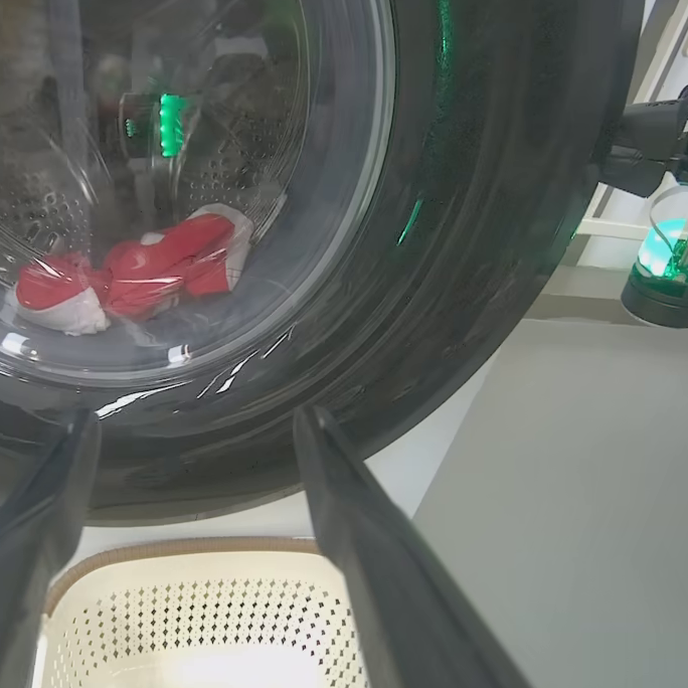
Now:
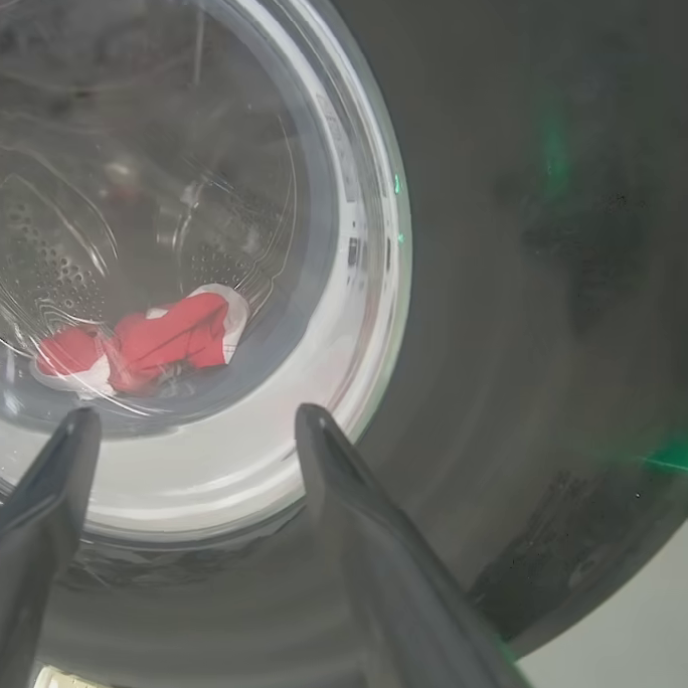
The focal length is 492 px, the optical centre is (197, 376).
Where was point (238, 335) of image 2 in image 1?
[243, 259]
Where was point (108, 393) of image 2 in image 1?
[100, 327]
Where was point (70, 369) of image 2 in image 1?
[58, 303]
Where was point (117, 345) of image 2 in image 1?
[108, 277]
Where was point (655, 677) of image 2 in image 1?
[658, 634]
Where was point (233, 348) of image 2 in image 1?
[238, 273]
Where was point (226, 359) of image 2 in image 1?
[230, 285]
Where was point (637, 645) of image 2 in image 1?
[640, 602]
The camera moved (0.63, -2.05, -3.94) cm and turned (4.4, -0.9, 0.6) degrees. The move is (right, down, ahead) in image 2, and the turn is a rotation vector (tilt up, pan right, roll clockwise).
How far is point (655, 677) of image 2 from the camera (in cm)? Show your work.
In image 1: (658, 634)
Lens distortion: too large to triangulate
Depth ≈ 56.3 cm
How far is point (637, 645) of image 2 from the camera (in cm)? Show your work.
In image 1: (640, 602)
Lens distortion: too large to triangulate
Depth ≈ 60.1 cm
